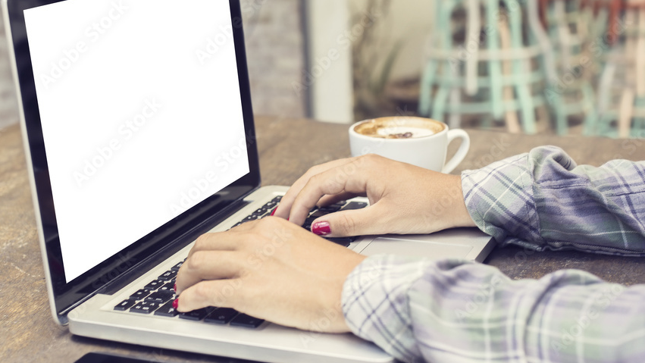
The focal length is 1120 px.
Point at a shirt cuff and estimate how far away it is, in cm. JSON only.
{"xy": [383, 304], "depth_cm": 66.5}
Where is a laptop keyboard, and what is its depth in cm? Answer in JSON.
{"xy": [219, 316], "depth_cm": 70.7}
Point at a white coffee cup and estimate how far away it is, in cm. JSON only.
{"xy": [408, 140], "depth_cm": 91.8}
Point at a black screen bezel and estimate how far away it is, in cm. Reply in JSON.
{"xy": [36, 135], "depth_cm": 70.7}
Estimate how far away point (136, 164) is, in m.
0.80
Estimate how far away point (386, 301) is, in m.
0.67
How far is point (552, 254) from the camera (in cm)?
81.2
